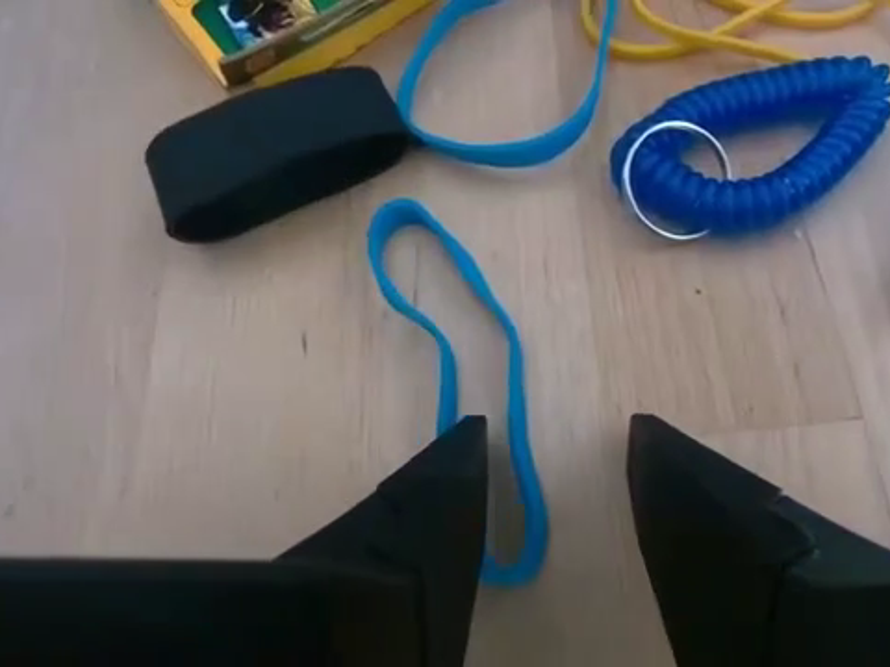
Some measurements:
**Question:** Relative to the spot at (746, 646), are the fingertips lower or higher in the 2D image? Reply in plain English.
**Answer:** The fingertips are higher in the 2D image.

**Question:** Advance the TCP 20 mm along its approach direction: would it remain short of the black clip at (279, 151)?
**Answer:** Yes

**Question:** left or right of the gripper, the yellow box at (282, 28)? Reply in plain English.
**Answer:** Looks like left.

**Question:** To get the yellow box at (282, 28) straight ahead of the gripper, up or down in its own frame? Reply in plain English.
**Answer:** Go up.

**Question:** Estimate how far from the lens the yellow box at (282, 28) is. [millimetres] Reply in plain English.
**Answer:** Roughly 145 mm.

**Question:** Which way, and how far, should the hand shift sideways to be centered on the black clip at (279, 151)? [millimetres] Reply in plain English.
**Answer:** Maybe 57 mm left.

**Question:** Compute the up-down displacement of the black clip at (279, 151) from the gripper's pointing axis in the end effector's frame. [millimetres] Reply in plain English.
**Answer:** You need 50 mm up.

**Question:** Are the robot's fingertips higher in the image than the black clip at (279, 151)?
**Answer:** No.

